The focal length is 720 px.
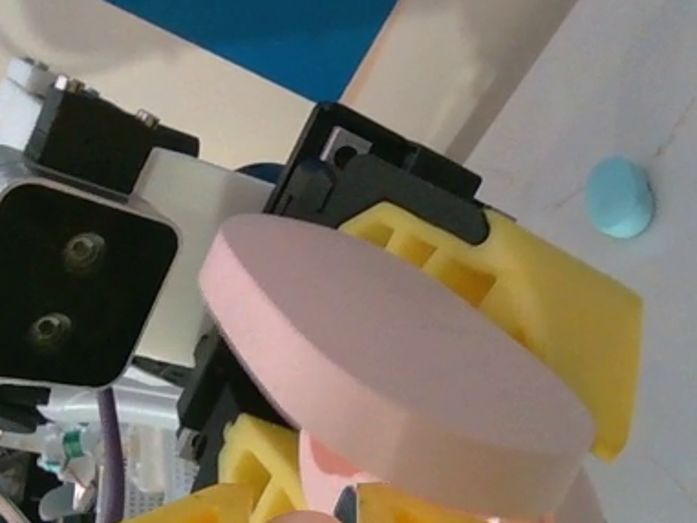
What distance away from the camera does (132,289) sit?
14.5cm

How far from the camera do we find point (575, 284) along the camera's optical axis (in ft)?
0.38

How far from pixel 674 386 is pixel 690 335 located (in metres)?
0.03

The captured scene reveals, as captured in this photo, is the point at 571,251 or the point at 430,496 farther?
the point at 571,251

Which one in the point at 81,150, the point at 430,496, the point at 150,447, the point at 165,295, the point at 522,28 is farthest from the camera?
the point at 522,28

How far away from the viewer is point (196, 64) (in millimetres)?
662

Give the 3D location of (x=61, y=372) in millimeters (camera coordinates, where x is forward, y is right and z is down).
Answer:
(143, -59, 23)

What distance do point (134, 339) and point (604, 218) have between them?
42.7 centimetres

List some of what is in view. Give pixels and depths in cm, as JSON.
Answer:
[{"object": "light-blue bud", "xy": [617, 198], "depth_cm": 50.7}]

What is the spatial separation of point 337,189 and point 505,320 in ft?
0.16

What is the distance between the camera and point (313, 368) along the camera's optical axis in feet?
0.23

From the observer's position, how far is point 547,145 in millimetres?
627

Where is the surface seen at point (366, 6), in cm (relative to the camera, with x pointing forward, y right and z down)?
(67.3, 1.7, -23.9)

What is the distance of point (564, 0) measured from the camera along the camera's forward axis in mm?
708

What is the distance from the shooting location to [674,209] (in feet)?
1.63

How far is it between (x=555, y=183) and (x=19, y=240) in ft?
1.75

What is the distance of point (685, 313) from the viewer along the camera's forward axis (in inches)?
18.24

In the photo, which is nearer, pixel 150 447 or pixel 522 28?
pixel 150 447
